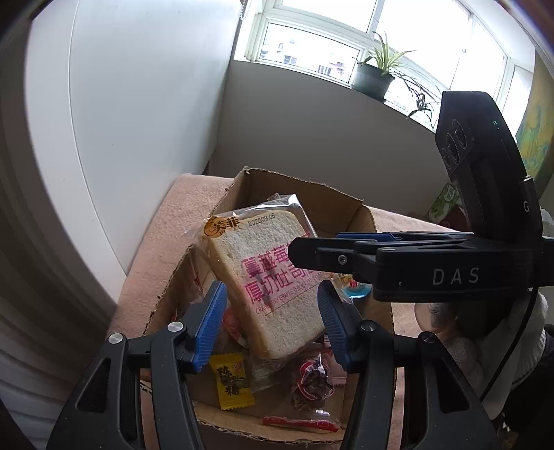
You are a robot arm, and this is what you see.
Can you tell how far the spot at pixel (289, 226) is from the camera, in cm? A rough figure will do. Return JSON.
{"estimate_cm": 17}

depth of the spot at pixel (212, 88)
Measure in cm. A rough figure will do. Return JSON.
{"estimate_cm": 42}

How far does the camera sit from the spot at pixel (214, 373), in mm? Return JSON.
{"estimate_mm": 129}

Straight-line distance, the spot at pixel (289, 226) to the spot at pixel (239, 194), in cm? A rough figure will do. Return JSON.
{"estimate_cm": 10}

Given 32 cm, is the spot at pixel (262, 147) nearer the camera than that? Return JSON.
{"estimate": false}

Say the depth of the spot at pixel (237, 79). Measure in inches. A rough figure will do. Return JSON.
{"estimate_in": 21}

